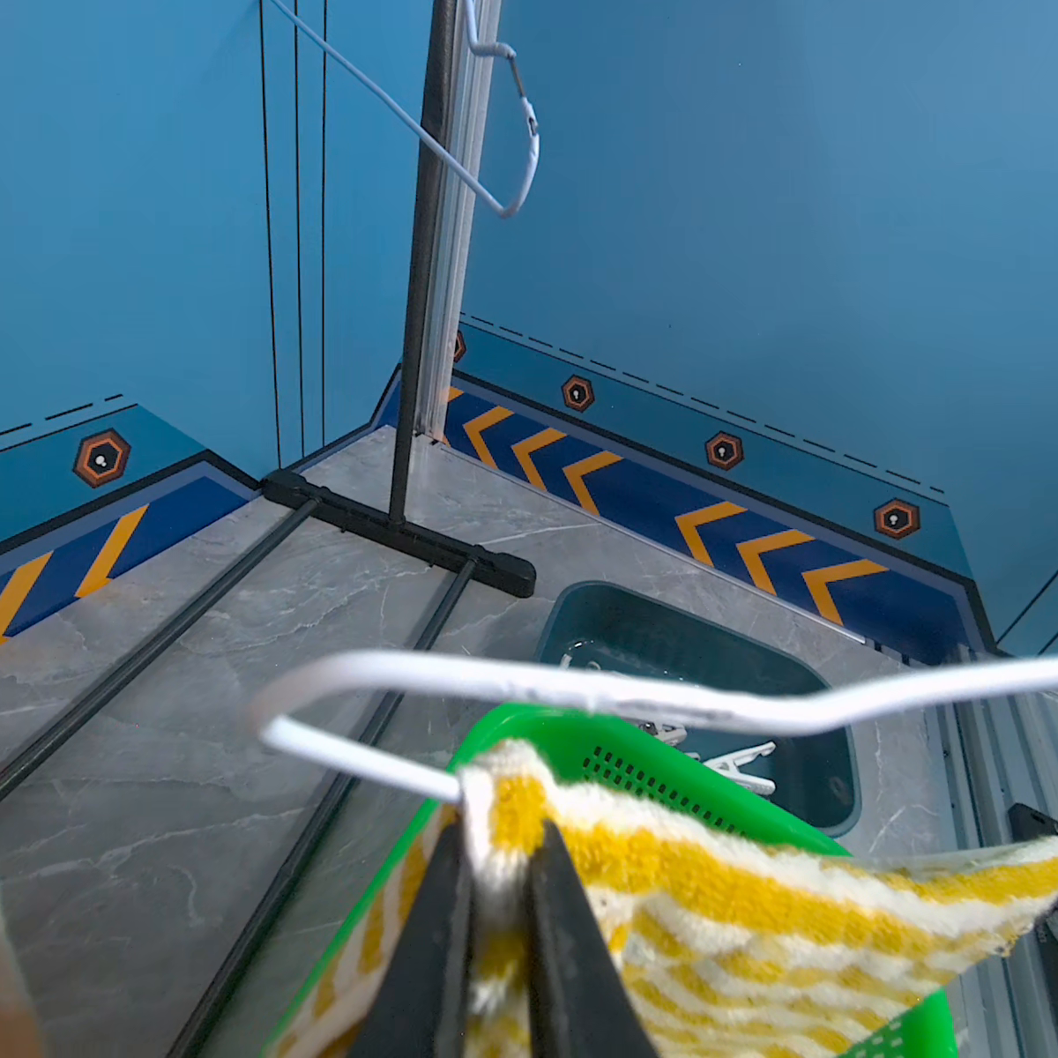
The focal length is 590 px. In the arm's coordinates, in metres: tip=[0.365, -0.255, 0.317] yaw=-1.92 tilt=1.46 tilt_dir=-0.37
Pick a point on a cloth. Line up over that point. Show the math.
Cloth: at (730, 897)
Spot straight below the gripper: (505, 855)
Gap right in the image ≈ 0.052 m
Gap up in the image ≈ 0.012 m (as if seen from straight overhead; perspective puts the point's pixel below the landing spot)
Image right, in the arm's axes = (cos(yaw), sin(yaw)) = (cos(-1.92), sin(-1.92)) = (-0.342, -0.940)
Image up, in the arm's axes = (-sin(yaw), cos(yaw)) = (0.940, -0.342)
Move = gap right · image right + gap up · image up = 0.052 · (-0.342, -0.940) + 0.012 · (0.940, -0.342) = (-0.007, -0.053) m
Target = tip + move = (0.365, -0.255) + (-0.007, -0.053) = (0.358, -0.308) m
Length of the move = √((-0.007)² + (-0.053)²) = 0.053 m
Already lined up (within 0.02 m)? 0.053 ≥ 0.02, so no
